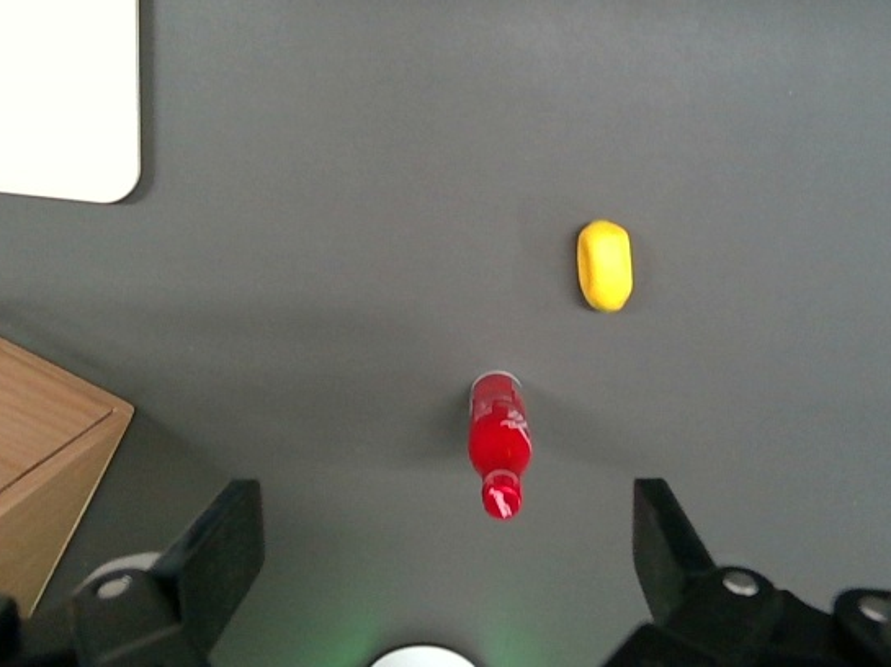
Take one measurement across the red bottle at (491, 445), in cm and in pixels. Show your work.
Actual size ≈ 4.8 cm
Opposite edges: (470, 445), (530, 445)
Size in the image = 530 - 470 = 60 px
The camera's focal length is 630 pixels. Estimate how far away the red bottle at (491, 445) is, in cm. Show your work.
Depth = focal length × actual size / size in the image = 630 × 4.8 / 60 = 50.4 cm
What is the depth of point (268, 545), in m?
0.657
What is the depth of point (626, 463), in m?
0.643
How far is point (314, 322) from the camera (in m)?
0.605
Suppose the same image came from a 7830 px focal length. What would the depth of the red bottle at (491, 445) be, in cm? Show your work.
Depth = focal length × actual size / size in the image = 7830 × 4.8 / 60 = 626.4 cm
